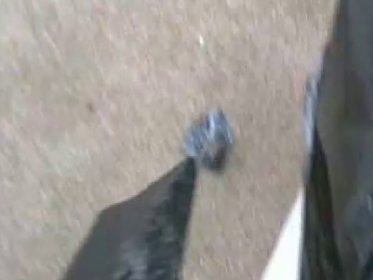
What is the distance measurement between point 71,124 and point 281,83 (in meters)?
0.185

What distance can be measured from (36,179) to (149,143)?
0.087 m

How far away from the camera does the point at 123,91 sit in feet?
1.370

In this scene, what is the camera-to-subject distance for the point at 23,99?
0.407 meters

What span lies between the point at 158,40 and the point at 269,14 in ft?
0.371

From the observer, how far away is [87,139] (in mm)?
400

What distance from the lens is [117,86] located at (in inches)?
16.47

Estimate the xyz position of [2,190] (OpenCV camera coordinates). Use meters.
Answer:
(-0.133, 0.029, 0.385)

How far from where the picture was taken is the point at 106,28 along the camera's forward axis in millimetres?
436

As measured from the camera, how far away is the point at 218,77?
17.05 inches

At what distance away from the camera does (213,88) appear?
1.408 ft

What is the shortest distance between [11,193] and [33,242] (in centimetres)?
3.5

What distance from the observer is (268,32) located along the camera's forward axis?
45.9 cm

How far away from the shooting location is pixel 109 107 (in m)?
0.411

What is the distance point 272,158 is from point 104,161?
0.461 ft

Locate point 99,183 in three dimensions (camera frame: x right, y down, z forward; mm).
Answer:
(-65, 26, 389)

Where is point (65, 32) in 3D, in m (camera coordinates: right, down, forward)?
(-0.099, -0.068, 0.429)
